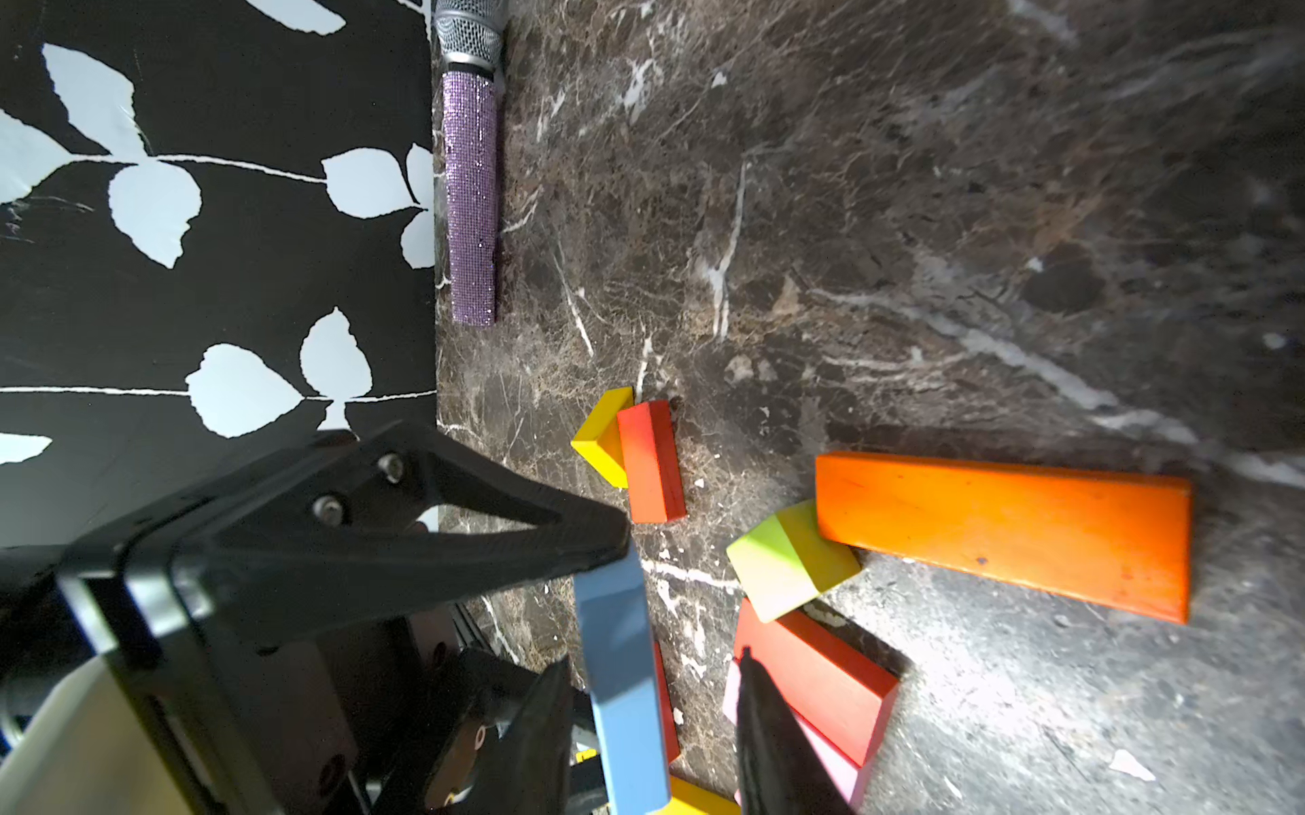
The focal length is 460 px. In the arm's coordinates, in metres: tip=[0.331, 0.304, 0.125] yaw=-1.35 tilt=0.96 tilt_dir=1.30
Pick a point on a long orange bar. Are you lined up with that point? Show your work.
Long orange bar: pixel (1076, 533)
Going straight down, the gripper lands at: (659, 675)
Offset right in the image: about 0.050 m
Offset up in the image: about 0.025 m
Image right, in the arm's axes = (cos(yaw), sin(yaw)) = (cos(-1.35), sin(-1.35)) = (0.219, -0.976)
Image up, in the arm's axes = (-sin(yaw), cos(yaw)) = (0.976, 0.219)
Move = offset right * image right + offset up * image up = 0.050 * (0.219, -0.976) + 0.025 * (0.976, 0.219) = (0.035, -0.043) m
Target = tip + move = (0.331, 0.304) + (0.035, -0.043) = (0.366, 0.261) m
Length of the move = sqrt(0.035^2 + (-0.043)^2) = 0.055 m
Lined up (within 0.02 m)? 0.055 >= 0.02, so no
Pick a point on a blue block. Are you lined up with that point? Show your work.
Blue block: pixel (609, 589)
Going straight down, the gripper lands at: (659, 675)
Offset right in the image: about -0.006 m
Offset up in the image: about 0.018 m
Image right, in the arm's axes = (cos(yaw), sin(yaw)) = (cos(-1.35), sin(-1.35)) = (0.219, -0.976)
Image up, in the arm's axes = (-sin(yaw), cos(yaw)) = (0.976, 0.219)
Move = offset right * image right + offset up * image up = -0.006 * (0.219, -0.976) + 0.018 * (0.976, 0.219) = (0.016, 0.010) m
Target = tip + move = (0.331, 0.304) + (0.016, 0.010) = (0.347, 0.314) m
Length of the move = sqrt(0.016^2 + 0.010^2) = 0.019 m
Lined up (within 0.02 m)? 0.019 < 0.02, so yes
